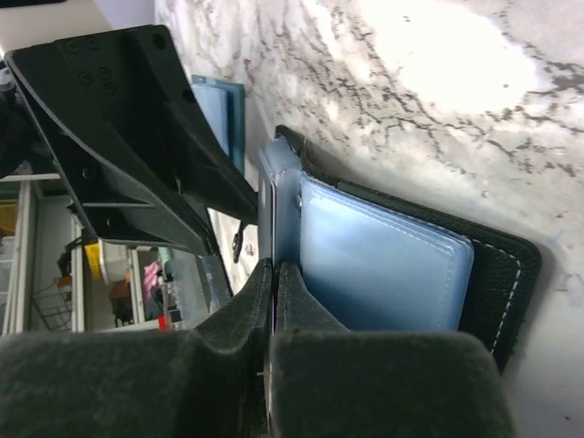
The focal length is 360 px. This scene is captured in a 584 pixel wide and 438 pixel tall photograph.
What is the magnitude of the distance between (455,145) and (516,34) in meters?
0.029

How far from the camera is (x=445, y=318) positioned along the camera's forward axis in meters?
0.095

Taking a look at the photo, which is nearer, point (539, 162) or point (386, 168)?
point (539, 162)

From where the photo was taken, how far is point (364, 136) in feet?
0.439

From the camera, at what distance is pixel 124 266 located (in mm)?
2302

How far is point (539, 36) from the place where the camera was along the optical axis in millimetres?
75

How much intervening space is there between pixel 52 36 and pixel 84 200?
0.082 meters

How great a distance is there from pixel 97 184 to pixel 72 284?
231.0cm

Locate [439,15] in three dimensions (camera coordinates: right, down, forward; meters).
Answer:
(0.040, -0.057, 0.097)

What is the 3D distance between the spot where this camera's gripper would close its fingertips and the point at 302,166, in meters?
0.043

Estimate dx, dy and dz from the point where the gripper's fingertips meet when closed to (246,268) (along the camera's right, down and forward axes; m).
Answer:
(-0.035, 0.021, 0.157)

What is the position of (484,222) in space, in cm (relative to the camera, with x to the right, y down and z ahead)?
(4.9, 0.0, 9.2)

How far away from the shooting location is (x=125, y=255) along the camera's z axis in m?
2.302

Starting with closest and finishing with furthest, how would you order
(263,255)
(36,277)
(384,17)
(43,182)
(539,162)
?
(539,162)
(384,17)
(263,255)
(36,277)
(43,182)

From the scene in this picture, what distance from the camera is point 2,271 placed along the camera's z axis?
211.8cm

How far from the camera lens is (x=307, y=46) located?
0.538ft

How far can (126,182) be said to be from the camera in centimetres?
17.7

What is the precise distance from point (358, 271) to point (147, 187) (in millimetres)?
107

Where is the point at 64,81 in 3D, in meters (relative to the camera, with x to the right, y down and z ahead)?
(-0.107, -0.065, 0.164)

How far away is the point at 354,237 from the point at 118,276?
8.327 feet

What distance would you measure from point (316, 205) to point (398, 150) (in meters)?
0.034

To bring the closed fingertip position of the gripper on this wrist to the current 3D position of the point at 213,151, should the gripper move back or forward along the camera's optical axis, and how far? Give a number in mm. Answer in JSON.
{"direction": "forward", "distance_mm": 43}

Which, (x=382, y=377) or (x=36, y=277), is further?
(x=36, y=277)

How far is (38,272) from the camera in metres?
2.212

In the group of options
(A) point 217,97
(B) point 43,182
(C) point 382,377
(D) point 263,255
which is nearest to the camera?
(C) point 382,377

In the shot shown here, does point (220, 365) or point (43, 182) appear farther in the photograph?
point (43, 182)

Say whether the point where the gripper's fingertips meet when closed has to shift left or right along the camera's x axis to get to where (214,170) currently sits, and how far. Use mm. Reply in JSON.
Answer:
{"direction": "left", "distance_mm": 38}
